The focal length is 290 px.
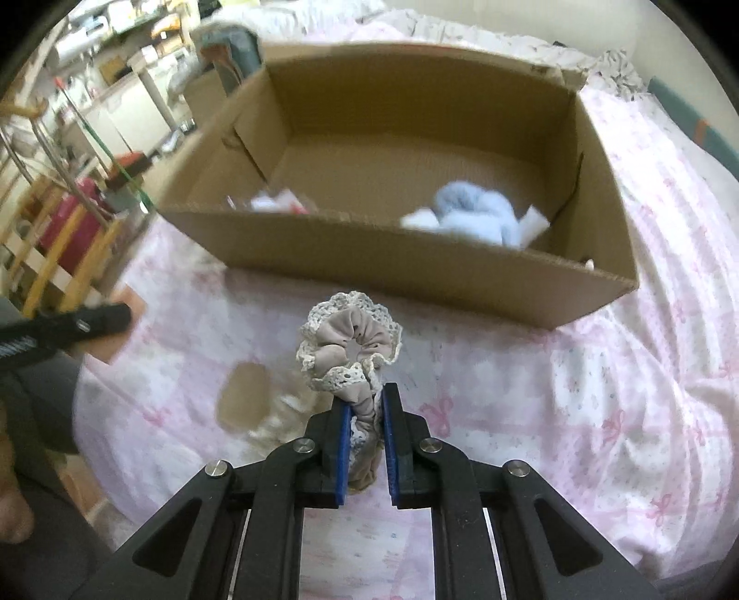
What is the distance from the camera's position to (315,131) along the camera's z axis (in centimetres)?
26.8

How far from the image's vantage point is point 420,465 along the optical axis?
0.240ft

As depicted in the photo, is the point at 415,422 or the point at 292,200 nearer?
the point at 415,422

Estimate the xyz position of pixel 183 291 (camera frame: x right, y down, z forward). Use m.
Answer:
(-0.171, -0.027, 0.224)

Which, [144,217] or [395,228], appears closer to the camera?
[395,228]

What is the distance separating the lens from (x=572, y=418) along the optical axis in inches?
5.51

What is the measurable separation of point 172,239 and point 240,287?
0.138 metres

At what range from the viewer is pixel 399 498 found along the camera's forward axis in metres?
0.063

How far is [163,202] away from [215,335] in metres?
0.110

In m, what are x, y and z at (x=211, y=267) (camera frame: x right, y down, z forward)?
(-0.141, -0.048, 0.228)

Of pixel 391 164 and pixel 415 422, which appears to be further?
pixel 391 164

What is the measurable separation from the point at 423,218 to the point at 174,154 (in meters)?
2.212

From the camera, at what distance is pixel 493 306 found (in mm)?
172

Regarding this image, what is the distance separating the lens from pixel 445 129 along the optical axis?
0.749 feet

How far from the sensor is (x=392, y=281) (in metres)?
0.181

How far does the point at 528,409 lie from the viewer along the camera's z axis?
0.492ft

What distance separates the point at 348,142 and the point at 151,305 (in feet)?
0.873

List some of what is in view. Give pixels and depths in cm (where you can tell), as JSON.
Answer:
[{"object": "taupe scrunchie", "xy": [350, 344]}, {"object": "open corrugated cardboard box", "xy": [416, 259], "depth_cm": 14.6}]
